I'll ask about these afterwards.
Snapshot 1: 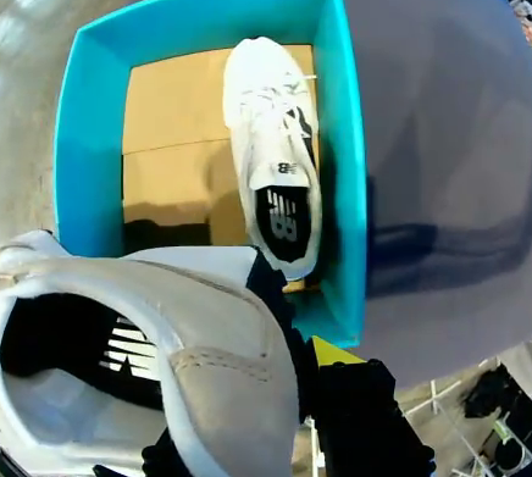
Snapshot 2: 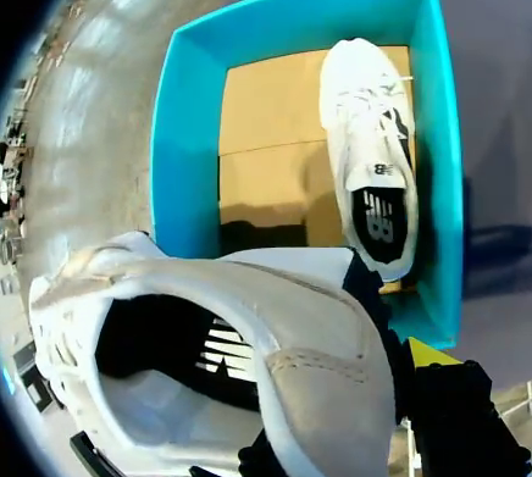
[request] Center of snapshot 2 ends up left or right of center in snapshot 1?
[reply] left
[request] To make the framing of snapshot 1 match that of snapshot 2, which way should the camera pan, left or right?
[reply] left
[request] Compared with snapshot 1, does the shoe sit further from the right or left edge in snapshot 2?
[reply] left
